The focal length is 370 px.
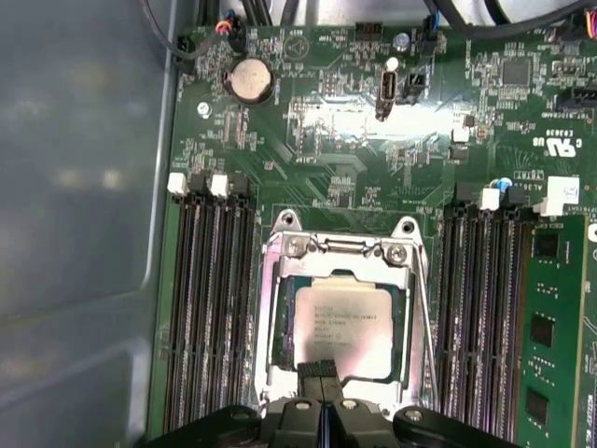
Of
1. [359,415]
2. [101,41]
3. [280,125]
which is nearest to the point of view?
[359,415]

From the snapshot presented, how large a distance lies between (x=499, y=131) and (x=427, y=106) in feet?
0.111

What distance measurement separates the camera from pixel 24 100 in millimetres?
106

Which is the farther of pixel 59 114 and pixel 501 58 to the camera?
pixel 501 58

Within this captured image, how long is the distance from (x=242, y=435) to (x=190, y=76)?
16.5 cm

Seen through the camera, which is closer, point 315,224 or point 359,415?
point 359,415

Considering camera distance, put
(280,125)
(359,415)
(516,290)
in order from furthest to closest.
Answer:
(280,125), (516,290), (359,415)

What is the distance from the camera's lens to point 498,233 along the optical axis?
0.160m

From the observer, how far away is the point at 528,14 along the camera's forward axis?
0.180 meters

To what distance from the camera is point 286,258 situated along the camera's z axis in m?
0.170

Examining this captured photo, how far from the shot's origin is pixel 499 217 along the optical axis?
15.9 centimetres

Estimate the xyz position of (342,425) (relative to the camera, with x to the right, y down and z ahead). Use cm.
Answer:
(1.2, 5.2, 9.7)

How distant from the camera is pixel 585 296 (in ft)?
0.423

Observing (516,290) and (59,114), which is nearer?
(59,114)

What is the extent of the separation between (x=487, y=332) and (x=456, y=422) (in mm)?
73

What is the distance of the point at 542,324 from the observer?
14.4 cm

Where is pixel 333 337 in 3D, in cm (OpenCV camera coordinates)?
(1.6, 4.8, 16.3)

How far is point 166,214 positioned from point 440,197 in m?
0.131

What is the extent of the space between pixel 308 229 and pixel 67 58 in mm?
113

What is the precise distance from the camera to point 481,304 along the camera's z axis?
161 mm

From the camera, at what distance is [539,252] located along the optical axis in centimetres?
14.9

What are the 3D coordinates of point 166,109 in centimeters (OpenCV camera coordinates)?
(-6.5, -5.9, 18.4)

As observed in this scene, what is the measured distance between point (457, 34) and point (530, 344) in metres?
0.142
